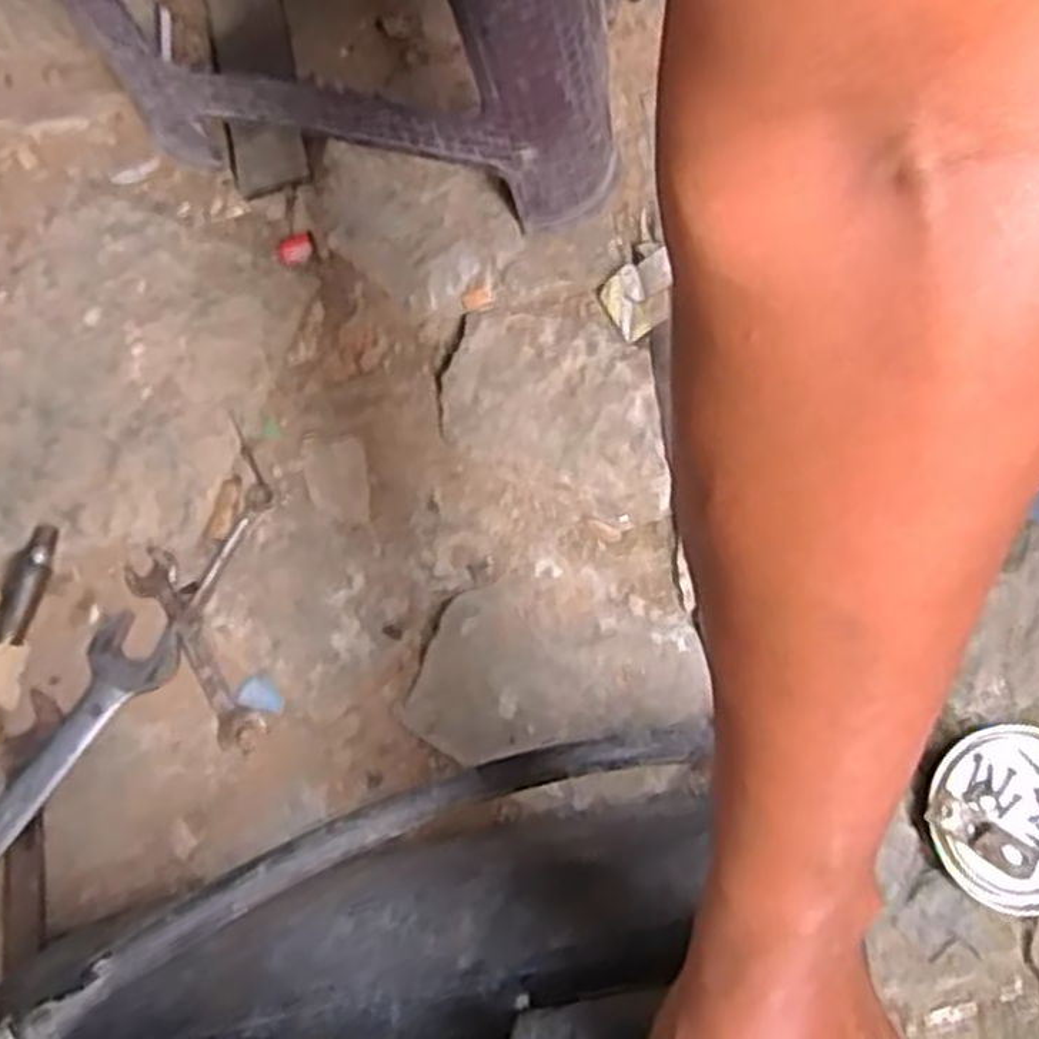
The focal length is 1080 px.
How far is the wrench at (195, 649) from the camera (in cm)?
68.0
